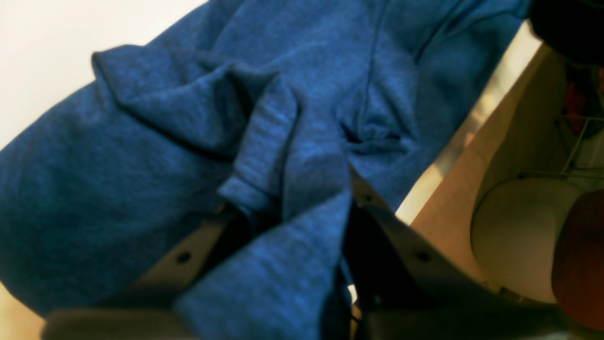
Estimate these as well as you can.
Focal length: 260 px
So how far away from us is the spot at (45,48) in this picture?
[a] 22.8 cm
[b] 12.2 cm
b

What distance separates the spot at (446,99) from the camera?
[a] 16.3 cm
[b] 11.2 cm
a

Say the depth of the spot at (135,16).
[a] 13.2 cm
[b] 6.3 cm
a

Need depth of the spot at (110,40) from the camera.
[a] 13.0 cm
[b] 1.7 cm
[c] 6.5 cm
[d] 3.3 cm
a

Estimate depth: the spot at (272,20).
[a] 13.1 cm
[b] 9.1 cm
a

